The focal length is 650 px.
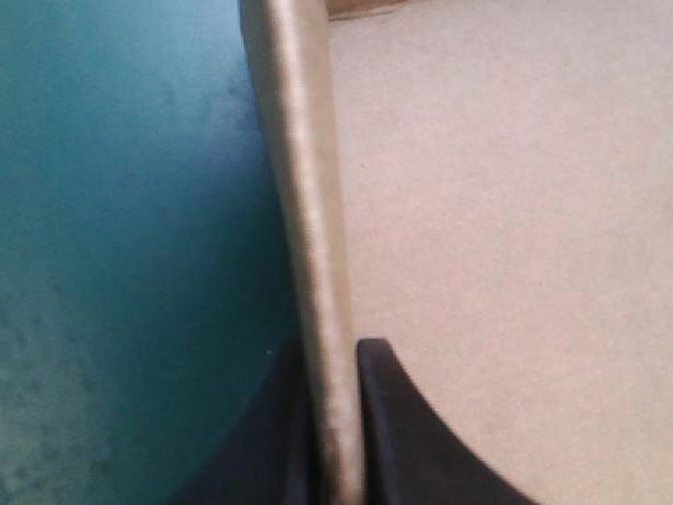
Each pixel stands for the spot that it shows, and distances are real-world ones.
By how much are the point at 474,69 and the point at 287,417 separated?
12.8cm

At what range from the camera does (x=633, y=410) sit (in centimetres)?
20.2

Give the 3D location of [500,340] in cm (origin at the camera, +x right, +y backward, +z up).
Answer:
(4.9, -19.5, -2.6)

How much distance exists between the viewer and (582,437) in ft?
0.660

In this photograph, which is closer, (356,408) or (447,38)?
(356,408)

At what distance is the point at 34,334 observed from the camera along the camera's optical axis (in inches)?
7.17

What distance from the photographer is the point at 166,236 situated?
18.2cm

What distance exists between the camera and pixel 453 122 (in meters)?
0.185

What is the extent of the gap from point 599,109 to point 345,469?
0.472 ft

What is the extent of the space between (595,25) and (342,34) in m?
0.073

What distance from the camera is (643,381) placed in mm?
201

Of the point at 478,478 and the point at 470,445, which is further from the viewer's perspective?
the point at 470,445

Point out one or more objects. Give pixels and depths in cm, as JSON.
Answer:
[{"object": "tray floor", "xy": [533, 196], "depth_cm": 19.0}]

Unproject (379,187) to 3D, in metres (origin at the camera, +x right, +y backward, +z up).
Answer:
(0.012, -0.185, 0.019)

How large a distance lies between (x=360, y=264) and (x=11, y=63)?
10.9 cm

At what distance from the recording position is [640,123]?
0.190 metres

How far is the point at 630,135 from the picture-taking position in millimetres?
190

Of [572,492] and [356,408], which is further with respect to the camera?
[572,492]
